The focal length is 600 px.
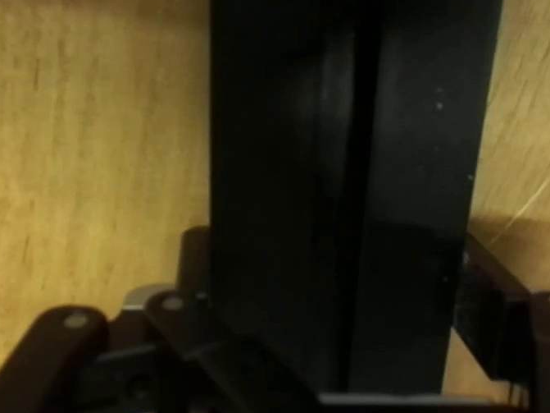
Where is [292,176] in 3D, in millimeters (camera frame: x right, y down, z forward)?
(4, -7, 140)

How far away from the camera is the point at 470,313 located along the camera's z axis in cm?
15.1

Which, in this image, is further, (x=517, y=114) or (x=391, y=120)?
(x=517, y=114)

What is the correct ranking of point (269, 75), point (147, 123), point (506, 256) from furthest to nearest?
1. point (506, 256)
2. point (147, 123)
3. point (269, 75)

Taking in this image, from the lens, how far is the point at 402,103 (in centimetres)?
13.6

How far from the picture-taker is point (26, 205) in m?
0.156

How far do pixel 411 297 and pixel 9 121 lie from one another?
11.1 centimetres

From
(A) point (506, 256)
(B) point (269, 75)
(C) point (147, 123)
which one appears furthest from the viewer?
(A) point (506, 256)

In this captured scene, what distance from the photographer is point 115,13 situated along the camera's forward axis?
0.463ft

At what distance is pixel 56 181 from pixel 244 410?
94 mm

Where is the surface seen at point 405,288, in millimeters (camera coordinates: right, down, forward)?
(32, 20, 155)

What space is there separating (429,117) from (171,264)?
78 millimetres

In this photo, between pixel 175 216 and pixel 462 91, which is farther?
pixel 175 216

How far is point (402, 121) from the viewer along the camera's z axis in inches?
5.43

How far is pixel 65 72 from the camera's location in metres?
0.145

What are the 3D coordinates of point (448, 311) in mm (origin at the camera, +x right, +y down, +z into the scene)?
(44, 26, 159)

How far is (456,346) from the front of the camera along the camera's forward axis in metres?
0.185

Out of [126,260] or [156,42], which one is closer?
[156,42]

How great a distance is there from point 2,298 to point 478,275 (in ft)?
0.413

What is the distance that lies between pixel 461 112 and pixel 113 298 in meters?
0.104

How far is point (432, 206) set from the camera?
0.147m

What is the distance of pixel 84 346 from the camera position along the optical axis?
104mm

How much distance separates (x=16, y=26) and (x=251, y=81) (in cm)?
6.0
